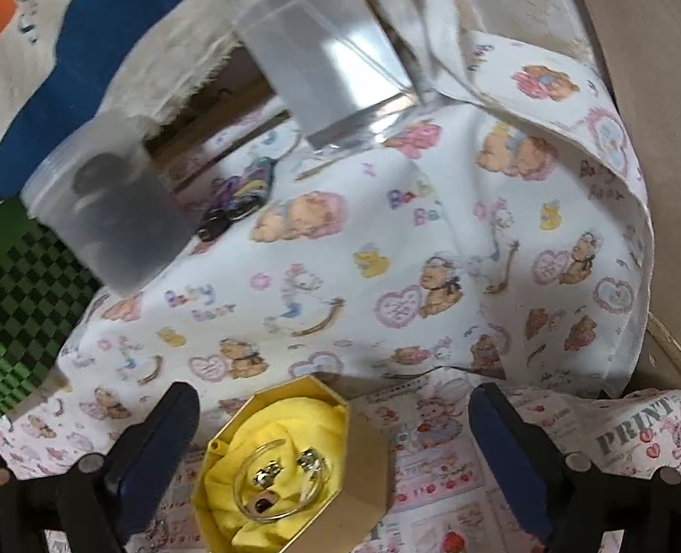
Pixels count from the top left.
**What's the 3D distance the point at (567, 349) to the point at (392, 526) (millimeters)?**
182

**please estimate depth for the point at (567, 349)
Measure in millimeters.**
239

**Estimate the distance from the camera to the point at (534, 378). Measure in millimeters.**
248

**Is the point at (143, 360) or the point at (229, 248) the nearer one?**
point at (229, 248)

